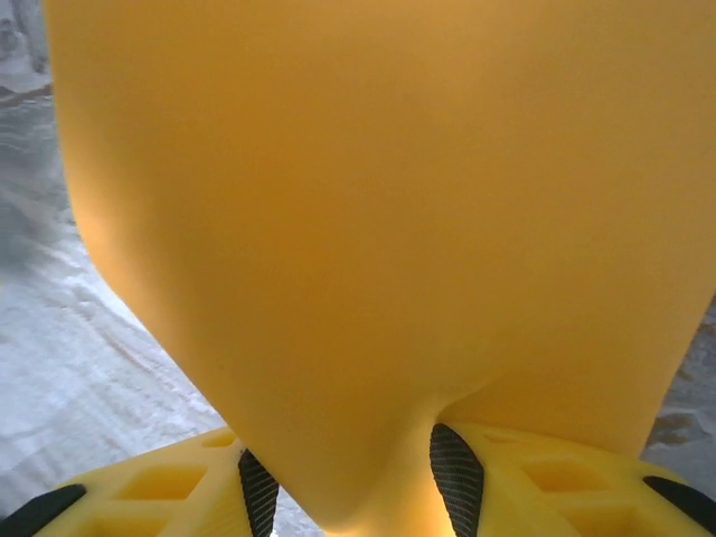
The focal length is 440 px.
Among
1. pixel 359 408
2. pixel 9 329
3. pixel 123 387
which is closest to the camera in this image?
pixel 359 408

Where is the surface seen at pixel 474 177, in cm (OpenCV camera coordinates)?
(1.8, -1.4, 6.8)

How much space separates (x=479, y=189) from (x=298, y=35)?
3.9 cm

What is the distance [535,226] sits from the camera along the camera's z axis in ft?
0.218

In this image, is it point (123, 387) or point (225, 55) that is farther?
point (123, 387)

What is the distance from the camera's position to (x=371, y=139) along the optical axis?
0.240 feet

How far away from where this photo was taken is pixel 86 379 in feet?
0.526

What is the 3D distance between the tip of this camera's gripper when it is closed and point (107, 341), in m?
0.097

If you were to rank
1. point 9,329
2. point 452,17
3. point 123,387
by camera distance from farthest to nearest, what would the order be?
point 9,329, point 123,387, point 452,17

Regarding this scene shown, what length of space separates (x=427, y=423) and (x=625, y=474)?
0.036 metres

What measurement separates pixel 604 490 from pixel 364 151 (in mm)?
63

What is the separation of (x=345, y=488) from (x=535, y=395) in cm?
4.8

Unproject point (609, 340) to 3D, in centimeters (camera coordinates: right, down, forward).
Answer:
(3.9, 1.1, 6.7)

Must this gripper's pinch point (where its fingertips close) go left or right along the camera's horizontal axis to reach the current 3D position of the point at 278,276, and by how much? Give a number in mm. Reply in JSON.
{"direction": "left", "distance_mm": 17}

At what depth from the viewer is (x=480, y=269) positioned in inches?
2.88

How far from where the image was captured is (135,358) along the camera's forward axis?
138 mm

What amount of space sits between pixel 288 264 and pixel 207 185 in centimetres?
2.1

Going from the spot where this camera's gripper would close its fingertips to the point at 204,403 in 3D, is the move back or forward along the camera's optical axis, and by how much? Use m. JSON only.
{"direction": "forward", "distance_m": 0.036}

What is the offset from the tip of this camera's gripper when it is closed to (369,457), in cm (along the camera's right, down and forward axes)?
(0.1, 0.5, 0.1)

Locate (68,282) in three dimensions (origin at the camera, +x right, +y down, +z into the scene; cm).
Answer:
(-9.4, 0.4, 14.0)

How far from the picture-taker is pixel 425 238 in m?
0.076

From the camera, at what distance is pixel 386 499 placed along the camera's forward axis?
0.097 m

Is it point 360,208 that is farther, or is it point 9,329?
point 9,329

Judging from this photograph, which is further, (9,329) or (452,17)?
(9,329)

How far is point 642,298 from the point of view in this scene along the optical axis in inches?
2.50

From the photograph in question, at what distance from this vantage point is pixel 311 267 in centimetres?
8.5
